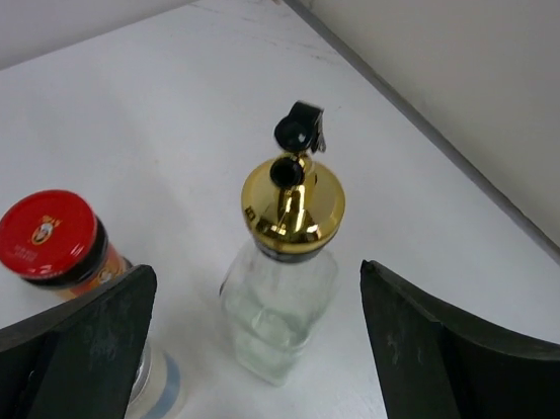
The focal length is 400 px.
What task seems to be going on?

Reaching to grasp a bottle

Given 20 centimeters, is point <423, 239> nearer the camera than that?

No.

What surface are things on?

They are on a plain white surface beside a pale wall.

camera to point <375, 82> distance pls
I need it in centimetres. Roughly is fine.

Around 53 centimeters.

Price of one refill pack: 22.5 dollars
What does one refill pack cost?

One refill pack costs 22.5 dollars.

At what distance from the camera does the gold cap @ <292, 202> appear (centimetres)? Roughly is fine.

Around 12 centimeters.

Need to know if point <214, 168> is further from the camera than point <80, 56>.

No.

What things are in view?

A clear bottle with a gold top, a red-lidded jar, a partly hidden container and black gripper fingers

